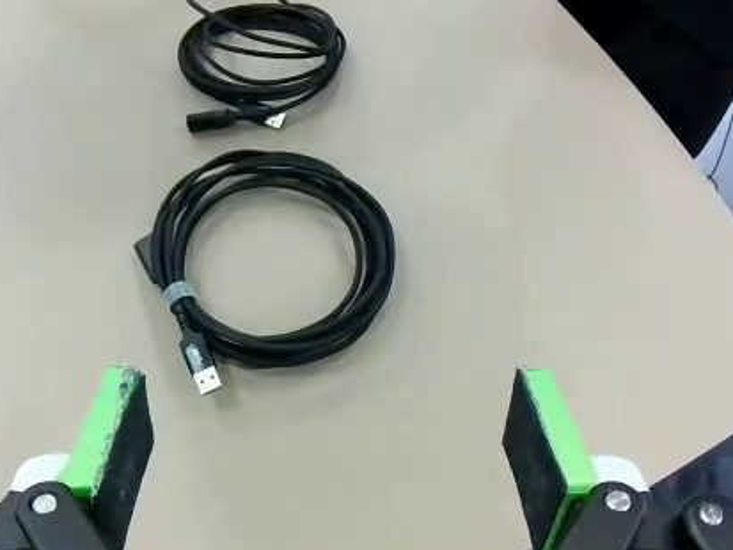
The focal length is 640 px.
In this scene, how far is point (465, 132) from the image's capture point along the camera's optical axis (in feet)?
1.562

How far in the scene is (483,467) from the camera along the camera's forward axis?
0.344m

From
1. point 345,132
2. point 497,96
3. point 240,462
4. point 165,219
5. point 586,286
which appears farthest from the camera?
point 497,96

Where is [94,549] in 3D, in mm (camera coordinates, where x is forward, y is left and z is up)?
(79, 37, -39)

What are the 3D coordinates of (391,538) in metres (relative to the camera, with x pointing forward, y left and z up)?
(0.318, -0.015, -0.138)

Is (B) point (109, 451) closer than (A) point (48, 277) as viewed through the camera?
Yes

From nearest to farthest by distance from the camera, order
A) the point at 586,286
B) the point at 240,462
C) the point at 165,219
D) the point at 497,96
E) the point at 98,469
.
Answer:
the point at 98,469 → the point at 240,462 → the point at 165,219 → the point at 586,286 → the point at 497,96

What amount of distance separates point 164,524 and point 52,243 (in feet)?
0.655

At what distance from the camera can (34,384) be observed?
1.101 feet

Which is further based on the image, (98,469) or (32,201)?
(32,201)

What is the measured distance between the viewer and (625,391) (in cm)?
37.8

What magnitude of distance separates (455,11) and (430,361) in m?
0.351

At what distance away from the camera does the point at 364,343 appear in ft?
1.234

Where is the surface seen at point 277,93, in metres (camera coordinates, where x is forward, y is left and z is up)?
(0.460, 0.065, 0.136)

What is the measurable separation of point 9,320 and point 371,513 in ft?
0.811

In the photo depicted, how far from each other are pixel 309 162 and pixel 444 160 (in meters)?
0.102

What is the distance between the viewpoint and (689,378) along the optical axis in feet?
1.271

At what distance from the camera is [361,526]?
320 mm

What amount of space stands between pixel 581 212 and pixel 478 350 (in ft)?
0.469

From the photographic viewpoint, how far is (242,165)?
41.3 cm

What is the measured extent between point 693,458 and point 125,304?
368mm

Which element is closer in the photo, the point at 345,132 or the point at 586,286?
the point at 586,286

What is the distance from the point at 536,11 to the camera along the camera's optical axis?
57.7cm
